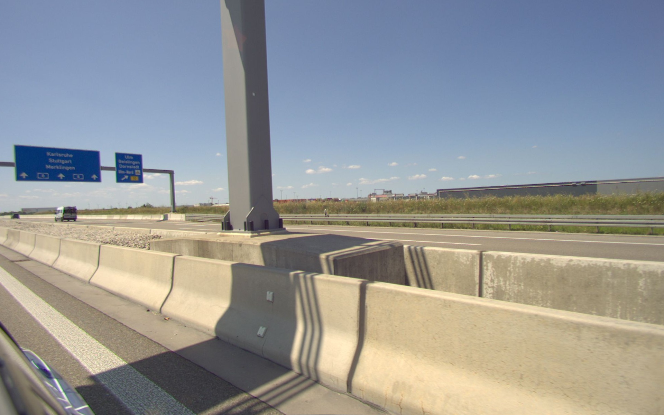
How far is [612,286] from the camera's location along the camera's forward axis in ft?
11.9

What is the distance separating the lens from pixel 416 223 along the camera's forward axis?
2322 cm

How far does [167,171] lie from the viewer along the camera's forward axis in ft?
179

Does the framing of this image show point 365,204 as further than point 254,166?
Yes

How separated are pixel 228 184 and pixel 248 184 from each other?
1.70 feet

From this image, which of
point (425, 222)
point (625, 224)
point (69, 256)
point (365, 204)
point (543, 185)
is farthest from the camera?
point (543, 185)

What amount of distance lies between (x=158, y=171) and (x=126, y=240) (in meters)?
48.1

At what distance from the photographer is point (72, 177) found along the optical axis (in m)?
44.9

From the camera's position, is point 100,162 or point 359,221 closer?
point 359,221

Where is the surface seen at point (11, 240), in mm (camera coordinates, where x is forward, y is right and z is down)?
(15330, -14013, 1460)

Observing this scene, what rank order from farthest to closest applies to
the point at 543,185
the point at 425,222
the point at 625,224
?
the point at 543,185, the point at 425,222, the point at 625,224

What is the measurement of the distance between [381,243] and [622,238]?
1577cm

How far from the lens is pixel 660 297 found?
337 cm

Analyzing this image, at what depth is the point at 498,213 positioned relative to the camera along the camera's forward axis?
22.4 meters

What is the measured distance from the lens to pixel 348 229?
2590cm

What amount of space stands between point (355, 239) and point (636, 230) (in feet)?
60.4

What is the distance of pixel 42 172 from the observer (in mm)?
42603

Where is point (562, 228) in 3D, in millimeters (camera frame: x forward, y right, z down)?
(18523, 12661, 1126)

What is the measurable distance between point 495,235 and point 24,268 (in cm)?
1838

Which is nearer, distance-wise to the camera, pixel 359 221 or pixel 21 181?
pixel 359 221

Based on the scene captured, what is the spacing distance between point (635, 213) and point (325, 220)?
19481 mm

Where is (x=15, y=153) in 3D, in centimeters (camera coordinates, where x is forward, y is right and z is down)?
(4082, -3683, -614)

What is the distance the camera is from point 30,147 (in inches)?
1650
